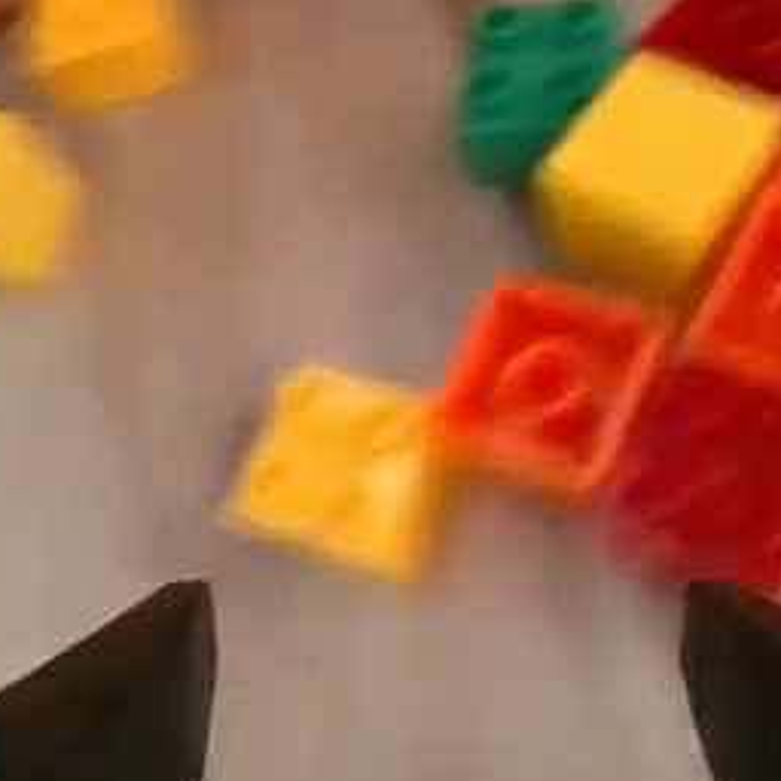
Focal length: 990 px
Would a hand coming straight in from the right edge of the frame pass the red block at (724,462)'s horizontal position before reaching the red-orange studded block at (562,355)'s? yes
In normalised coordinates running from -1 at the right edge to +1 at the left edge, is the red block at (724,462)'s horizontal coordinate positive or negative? negative
